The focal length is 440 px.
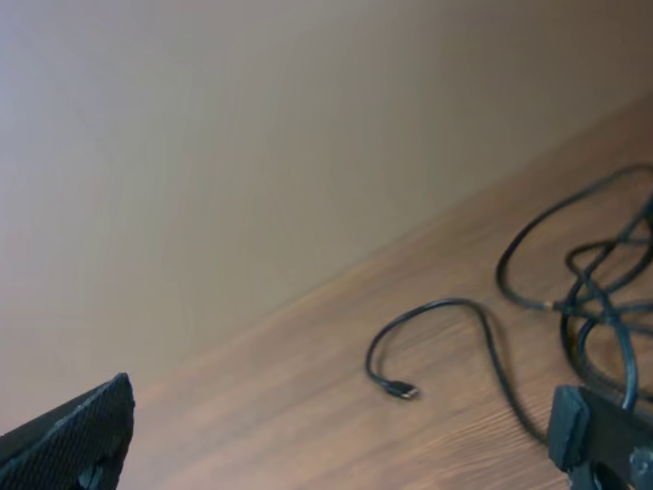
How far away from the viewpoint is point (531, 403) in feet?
0.969

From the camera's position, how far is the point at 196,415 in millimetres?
535

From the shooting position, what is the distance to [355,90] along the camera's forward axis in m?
0.566

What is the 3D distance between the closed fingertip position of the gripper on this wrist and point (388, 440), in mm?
275

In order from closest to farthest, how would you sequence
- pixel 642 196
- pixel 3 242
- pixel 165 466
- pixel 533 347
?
1. pixel 533 347
2. pixel 642 196
3. pixel 165 466
4. pixel 3 242

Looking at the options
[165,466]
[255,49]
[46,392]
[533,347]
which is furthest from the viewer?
[46,392]

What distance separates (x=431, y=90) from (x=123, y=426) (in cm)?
56.4

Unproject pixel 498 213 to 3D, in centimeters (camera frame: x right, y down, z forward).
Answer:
(21.4, -4.0, 53.8)

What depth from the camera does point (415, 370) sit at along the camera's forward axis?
1.272ft

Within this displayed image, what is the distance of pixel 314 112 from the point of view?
0.573m

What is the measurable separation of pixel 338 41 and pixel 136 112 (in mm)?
268

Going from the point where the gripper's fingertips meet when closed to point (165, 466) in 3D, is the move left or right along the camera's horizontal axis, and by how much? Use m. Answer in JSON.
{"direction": "left", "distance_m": 0.178}

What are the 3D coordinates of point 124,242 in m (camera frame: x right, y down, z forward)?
(-0.279, -0.003, 0.623)

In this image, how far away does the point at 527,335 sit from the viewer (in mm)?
348

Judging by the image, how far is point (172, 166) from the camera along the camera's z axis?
0.589 m

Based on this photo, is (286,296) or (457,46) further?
(286,296)

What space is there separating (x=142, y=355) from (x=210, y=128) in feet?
1.192

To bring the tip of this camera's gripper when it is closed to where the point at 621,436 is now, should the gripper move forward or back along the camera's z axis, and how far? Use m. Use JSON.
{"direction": "back", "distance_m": 0.024}

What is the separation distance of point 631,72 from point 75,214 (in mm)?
777

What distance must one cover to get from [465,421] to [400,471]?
5.9 centimetres

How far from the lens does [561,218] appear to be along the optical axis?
455mm

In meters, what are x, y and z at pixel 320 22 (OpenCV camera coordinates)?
(-0.007, -0.272, 0.537)

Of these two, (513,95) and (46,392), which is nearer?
(513,95)

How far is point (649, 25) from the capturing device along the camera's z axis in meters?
0.554

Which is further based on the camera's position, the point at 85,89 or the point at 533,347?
the point at 85,89

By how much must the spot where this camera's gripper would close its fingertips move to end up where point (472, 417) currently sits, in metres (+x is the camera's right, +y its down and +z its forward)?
(0.101, 0.090, 0.218)

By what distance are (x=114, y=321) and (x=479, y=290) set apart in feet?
1.718
